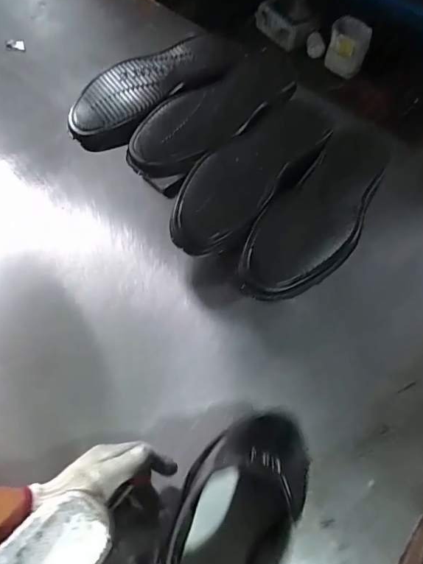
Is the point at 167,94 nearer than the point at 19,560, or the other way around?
the point at 19,560

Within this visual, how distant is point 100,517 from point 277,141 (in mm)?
458

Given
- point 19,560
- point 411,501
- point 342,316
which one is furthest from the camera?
point 342,316

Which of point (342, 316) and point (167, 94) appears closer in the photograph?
point (167, 94)

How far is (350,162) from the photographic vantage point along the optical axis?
0.510m

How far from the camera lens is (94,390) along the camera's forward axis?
0.559m

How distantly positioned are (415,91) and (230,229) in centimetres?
166.9

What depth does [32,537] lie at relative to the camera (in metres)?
0.316

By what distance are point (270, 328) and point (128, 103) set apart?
370 millimetres

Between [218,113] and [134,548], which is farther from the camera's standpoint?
[218,113]

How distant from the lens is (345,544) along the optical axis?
18.80 inches

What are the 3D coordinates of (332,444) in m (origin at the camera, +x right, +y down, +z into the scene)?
(0.160, 0.215, 0.536)

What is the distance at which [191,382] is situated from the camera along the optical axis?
0.572 meters

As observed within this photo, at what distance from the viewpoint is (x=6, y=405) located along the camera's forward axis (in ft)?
1.761

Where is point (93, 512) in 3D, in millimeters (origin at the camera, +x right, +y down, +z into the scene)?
(-96, 188, 328)

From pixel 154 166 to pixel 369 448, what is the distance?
46.1 cm

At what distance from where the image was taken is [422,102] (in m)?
1.733

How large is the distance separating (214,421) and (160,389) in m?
0.087

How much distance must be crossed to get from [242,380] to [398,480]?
23.4cm

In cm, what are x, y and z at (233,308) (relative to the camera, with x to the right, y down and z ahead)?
(3.4, 4.1, 61.9)

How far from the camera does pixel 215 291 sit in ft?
2.074

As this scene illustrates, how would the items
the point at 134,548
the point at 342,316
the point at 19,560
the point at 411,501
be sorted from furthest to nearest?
1. the point at 342,316
2. the point at 411,501
3. the point at 134,548
4. the point at 19,560

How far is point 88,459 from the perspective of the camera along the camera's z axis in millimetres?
425
